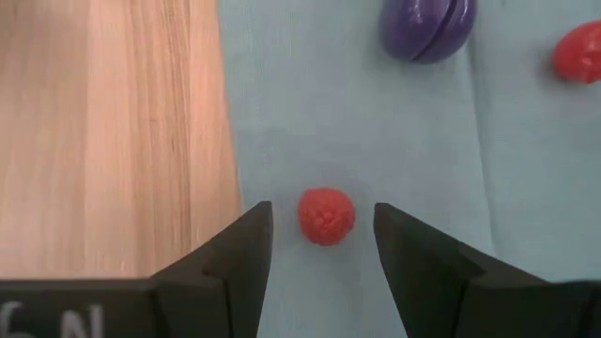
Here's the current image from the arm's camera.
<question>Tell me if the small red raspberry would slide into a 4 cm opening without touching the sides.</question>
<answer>yes</answer>
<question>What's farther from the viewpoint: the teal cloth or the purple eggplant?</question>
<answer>I think the teal cloth.</answer>
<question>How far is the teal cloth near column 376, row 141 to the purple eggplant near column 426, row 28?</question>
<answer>That's roughly 4.6 cm.</answer>
